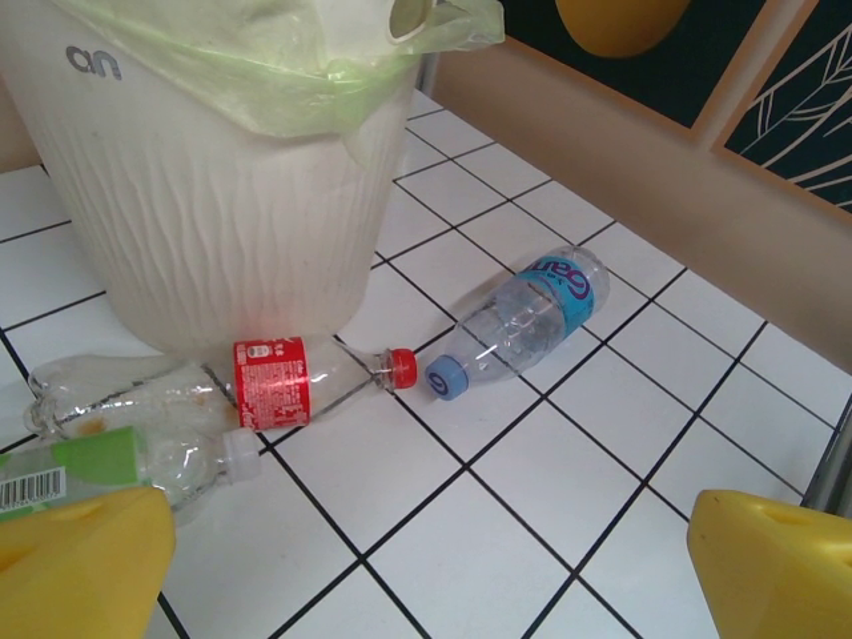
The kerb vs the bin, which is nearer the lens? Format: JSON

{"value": "bin"}

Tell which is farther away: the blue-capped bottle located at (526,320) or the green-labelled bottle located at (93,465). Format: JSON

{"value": "blue-capped bottle"}

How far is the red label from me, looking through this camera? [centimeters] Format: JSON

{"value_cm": 33.5}

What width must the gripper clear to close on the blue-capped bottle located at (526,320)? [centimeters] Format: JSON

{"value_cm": 6.8}

